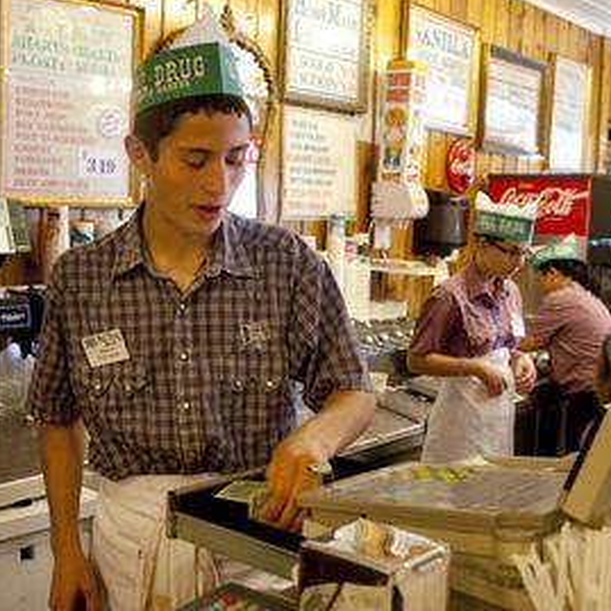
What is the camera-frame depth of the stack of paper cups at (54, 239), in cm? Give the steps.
Opposite edges: (53, 207), (46, 283)
Actual size parallel to the image plane: about 26.6 cm
Size in pixels = sqrt((53 - 46)^2 + (283 - 207)^2) = 76 px
Focal length: about 910 px
Distance from the camera = focal length * actual size / size in pixels = 910 * 26.6 / 76 = 318.5 cm
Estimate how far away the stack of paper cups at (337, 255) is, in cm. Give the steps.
Opposite edges: (338, 213), (340, 288)
Actual size parallel to the image plane: about 35.0 cm
Size in pixels = sqrt((340 - 338)^2 + (288 - 213)^2) = 75 px
Distance from the camera = focal length * actual size / size in pixels = 910 * 35.0 / 75 = 424.7 cm
